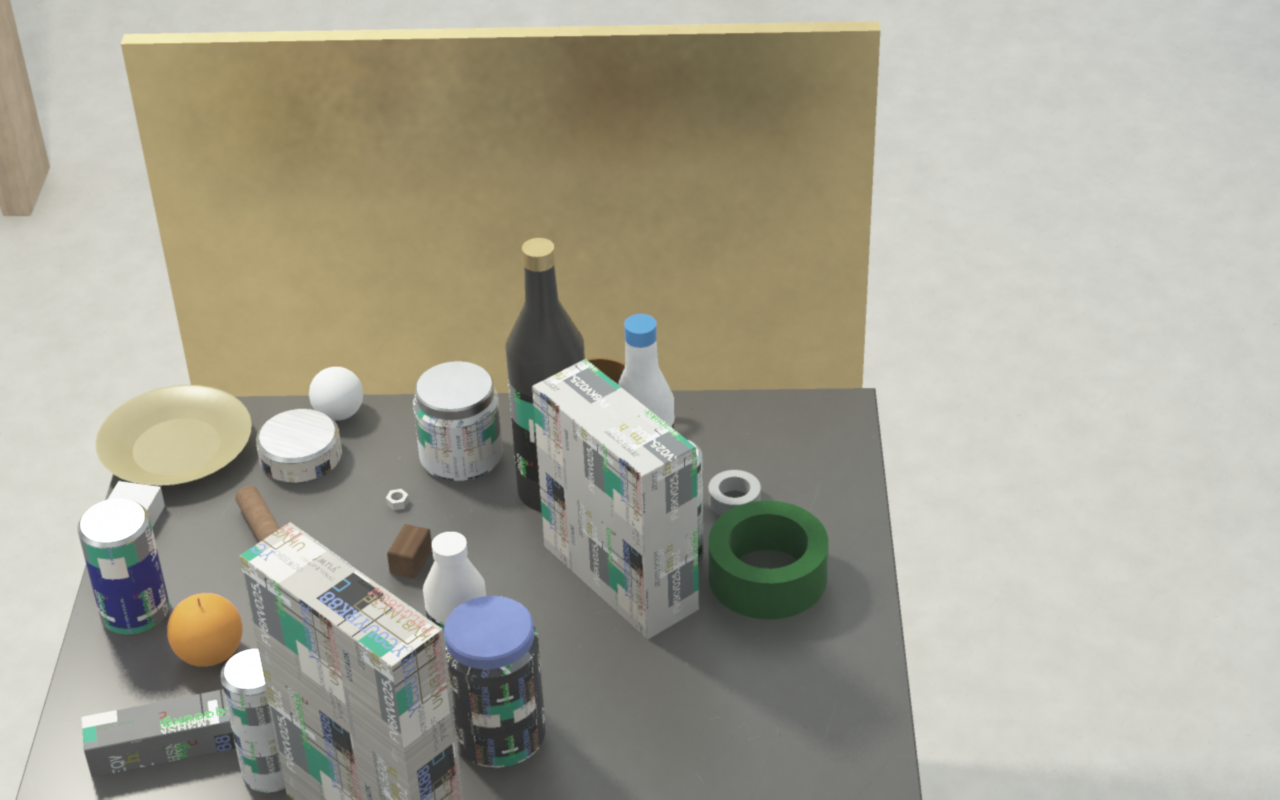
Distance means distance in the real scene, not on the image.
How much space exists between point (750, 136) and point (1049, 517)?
1278 mm

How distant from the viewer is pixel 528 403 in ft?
6.858

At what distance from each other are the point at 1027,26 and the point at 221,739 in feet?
10.383

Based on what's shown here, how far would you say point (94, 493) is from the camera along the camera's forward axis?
356.5cm

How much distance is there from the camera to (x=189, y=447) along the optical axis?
2264 mm

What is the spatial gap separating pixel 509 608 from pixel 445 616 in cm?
6.8

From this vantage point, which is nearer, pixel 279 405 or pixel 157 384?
pixel 279 405

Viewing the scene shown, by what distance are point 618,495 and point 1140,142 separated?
2.607m

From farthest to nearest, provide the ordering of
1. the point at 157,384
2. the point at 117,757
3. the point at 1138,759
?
the point at 157,384 → the point at 1138,759 → the point at 117,757

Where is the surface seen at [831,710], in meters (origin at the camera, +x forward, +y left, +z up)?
(1.964, -0.174, -0.282)

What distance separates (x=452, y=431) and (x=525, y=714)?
1.251ft

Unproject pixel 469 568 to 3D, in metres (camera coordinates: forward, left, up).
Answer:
(1.903, 0.150, -0.148)

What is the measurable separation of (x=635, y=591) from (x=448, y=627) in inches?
8.79

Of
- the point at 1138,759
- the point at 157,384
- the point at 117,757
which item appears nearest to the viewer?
the point at 117,757

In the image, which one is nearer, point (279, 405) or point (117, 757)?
point (117, 757)

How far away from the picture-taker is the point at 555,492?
2.065m

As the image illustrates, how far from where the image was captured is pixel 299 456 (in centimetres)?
220.1

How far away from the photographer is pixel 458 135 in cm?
240.5

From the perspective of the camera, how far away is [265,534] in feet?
6.984

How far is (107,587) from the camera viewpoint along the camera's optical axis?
201.7 centimetres

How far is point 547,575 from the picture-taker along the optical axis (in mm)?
2108

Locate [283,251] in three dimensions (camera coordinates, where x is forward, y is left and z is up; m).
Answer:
(2.509, 0.413, 0.172)
